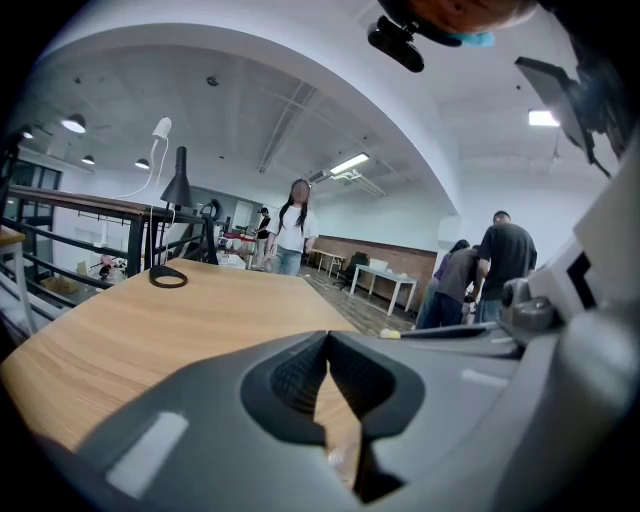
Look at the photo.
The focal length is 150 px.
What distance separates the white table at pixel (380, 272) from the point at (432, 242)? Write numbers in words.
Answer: one hundred twenty-five centimetres
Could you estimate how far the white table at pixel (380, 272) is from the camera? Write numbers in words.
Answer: two hundred ninety-five centimetres
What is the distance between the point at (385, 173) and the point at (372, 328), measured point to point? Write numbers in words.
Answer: three hundred fifty-one centimetres
